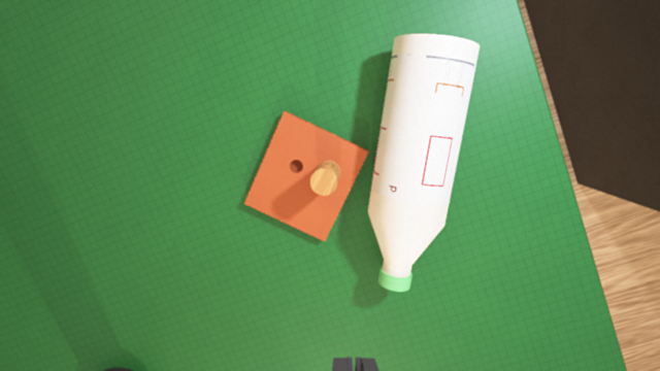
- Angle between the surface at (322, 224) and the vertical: 90 degrees
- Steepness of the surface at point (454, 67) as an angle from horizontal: 20 degrees
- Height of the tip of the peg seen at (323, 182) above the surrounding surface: 54 mm
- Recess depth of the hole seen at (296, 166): 10 mm
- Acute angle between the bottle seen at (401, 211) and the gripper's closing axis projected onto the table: 84 degrees
